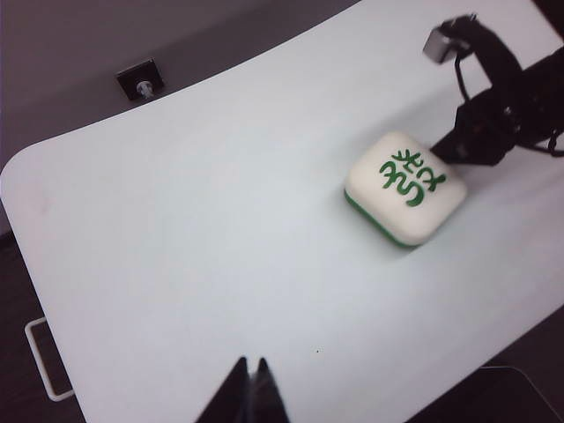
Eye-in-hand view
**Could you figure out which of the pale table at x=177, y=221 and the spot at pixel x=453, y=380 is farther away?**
The pale table at x=177, y=221.

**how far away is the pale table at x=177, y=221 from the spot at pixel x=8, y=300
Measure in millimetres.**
947 mm.

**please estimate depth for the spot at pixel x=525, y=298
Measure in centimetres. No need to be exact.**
40 cm.

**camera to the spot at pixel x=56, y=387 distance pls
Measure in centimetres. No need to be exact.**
41 cm.

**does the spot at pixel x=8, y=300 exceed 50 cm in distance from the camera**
Yes.

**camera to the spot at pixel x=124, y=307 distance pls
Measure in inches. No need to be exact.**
16 in.

